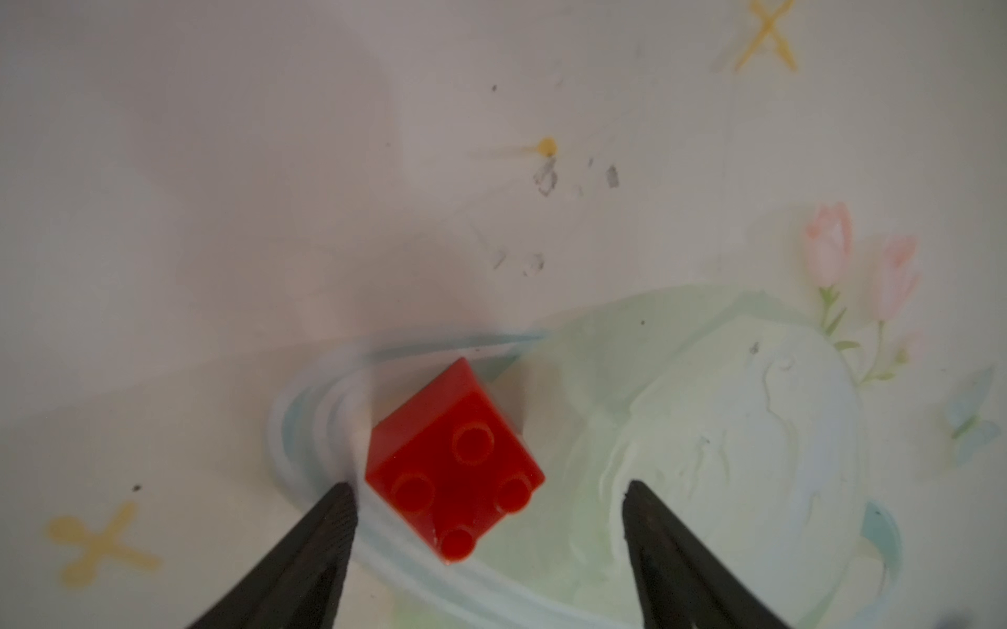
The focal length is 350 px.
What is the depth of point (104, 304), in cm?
7.9
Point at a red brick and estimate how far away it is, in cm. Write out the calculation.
Position in the image: (452, 463)
Opposite edges: (403, 404), (498, 522)
Size in the image = √((498 − 403)² + (522 − 404)²) = 151 px
Real size ≈ 3.8 cm
Depth = focal length × real size / size in the image = 350 × 3.8 / 151 = 8.8 cm
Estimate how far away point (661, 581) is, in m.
0.081
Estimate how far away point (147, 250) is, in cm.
7.9
